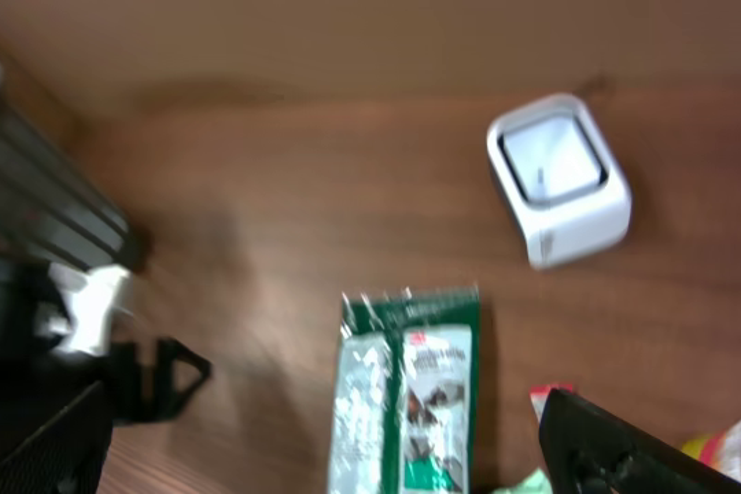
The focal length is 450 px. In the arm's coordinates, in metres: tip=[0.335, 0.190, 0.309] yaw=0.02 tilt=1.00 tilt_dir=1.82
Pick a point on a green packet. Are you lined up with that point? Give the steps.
Green packet: at (405, 391)
Going straight down, the gripper lands at: (457, 480)
Gap right in the image: about -0.037 m
Gap up in the image: about 0.071 m
Image right, in the arm's axes = (cos(yaw), sin(yaw)) = (cos(0.02), sin(0.02)) = (1.000, 0.020)
Image up, in the arm's axes = (-sin(yaw), cos(yaw)) = (-0.020, 1.000)
Move = gap right * image right + gap up * image up = -0.037 * (1.000, 0.020) + 0.071 * (-0.020, 1.000) = (-0.038, 0.070) m
Target = tip + move = (0.335, 0.190) + (-0.038, 0.070) = (0.297, 0.260) m
Distance to move = sqrt((-0.038)^2 + 0.070^2) = 0.080 m
Lined up (within 0.02 m)? 0.080 >= 0.02, so no
